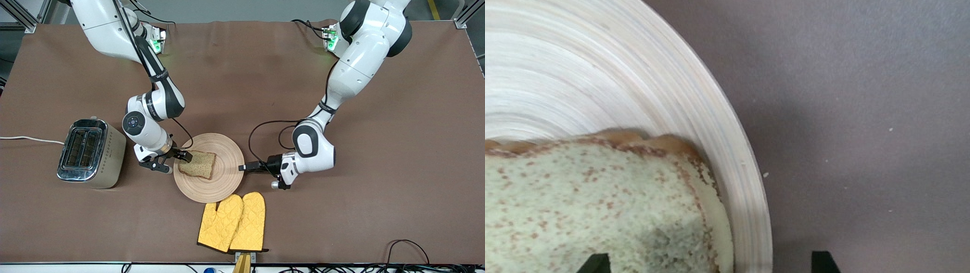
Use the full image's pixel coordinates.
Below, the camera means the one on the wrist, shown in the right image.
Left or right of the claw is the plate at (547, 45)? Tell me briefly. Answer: Going by the photo, left.
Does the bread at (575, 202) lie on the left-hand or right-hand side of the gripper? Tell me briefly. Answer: Left, that's it.
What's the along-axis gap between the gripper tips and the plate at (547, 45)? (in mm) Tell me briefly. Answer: Roughly 25mm.
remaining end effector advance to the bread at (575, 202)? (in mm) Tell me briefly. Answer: Roughly 13mm ahead of the tips.
